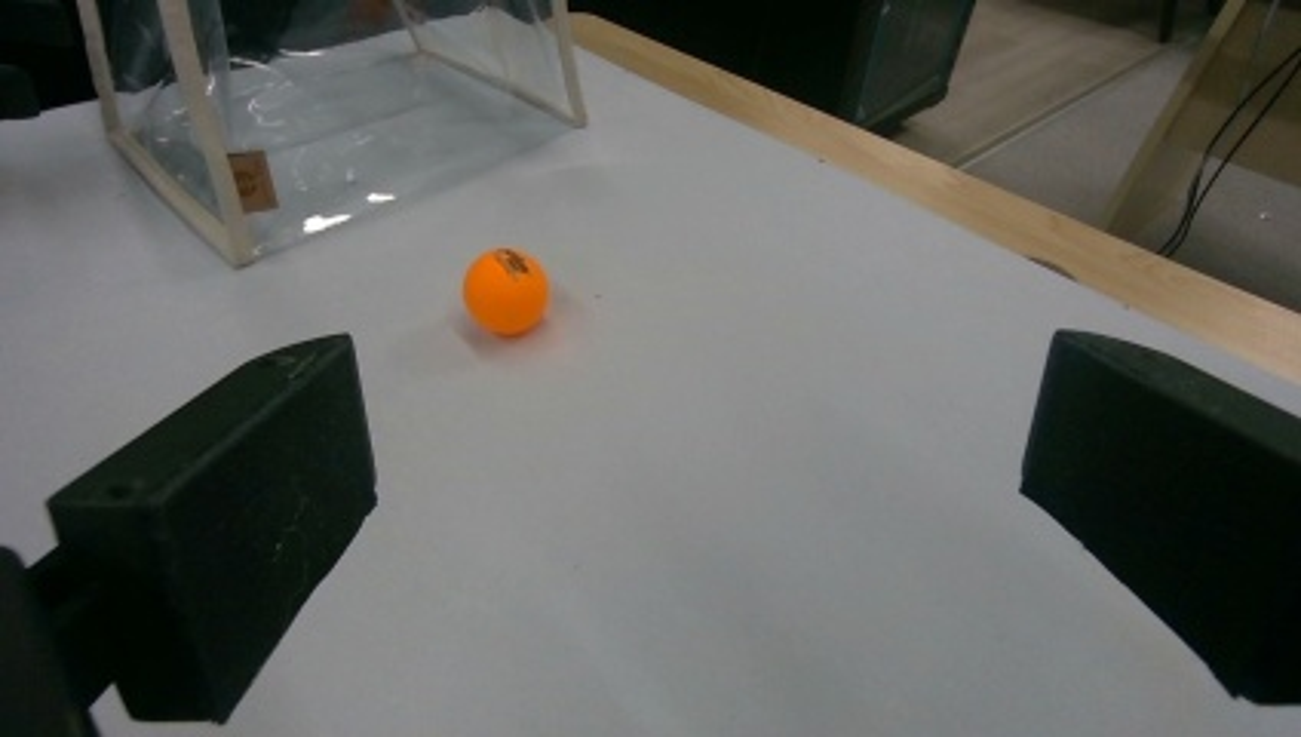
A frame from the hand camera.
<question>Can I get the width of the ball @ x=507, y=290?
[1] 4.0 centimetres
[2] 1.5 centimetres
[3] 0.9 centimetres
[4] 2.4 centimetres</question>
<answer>1</answer>
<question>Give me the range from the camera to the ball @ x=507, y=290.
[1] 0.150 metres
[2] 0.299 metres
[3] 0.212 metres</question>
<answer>2</answer>
